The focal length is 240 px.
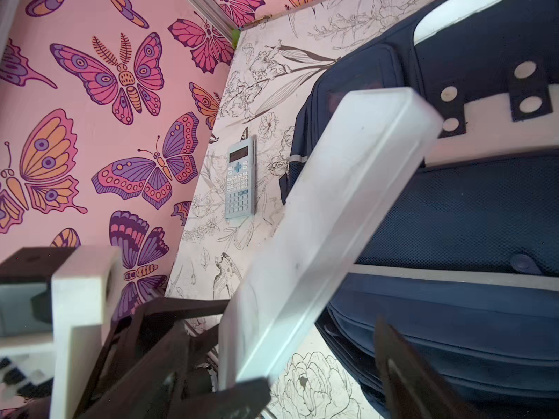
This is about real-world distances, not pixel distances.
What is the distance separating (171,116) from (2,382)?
605mm

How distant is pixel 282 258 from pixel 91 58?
603mm

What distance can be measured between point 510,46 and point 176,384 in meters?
0.368

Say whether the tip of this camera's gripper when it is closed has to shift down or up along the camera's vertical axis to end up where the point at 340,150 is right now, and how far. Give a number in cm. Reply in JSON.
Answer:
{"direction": "up", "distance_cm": 7.9}

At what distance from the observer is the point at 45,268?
11.0 cm

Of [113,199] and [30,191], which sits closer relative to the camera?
[30,191]

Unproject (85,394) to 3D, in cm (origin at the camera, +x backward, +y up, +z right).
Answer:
(-13.6, -9.9, -11.1)

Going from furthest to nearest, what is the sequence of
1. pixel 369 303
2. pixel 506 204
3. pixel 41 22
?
pixel 41 22, pixel 369 303, pixel 506 204

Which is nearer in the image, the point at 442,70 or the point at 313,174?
the point at 313,174

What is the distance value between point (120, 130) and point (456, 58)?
629 millimetres

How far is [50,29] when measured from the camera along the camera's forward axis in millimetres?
428

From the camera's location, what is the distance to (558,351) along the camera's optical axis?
168 mm

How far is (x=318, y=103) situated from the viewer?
0.368m

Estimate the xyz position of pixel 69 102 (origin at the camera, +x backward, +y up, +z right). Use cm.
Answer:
(-46.6, 19.9, -41.9)

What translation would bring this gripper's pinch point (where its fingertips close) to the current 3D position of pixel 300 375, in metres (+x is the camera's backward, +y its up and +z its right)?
(-0.269, -0.189, 0.031)

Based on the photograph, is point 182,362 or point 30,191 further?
point 30,191

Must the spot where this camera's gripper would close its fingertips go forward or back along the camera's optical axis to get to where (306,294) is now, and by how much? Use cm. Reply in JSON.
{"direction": "forward", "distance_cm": 2.5}

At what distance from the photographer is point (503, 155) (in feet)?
0.693

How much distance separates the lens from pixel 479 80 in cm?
24.3

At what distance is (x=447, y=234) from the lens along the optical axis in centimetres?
22.7

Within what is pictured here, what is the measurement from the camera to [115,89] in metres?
0.518

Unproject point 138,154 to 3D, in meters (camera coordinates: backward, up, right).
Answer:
(-0.579, 0.127, -0.346)

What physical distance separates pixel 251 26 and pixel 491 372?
0.760 meters

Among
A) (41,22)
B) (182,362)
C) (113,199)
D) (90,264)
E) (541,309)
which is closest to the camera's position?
(182,362)

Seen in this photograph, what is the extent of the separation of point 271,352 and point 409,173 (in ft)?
0.367

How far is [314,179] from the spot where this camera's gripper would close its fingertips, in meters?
0.083

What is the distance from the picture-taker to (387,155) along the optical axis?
10.1 cm
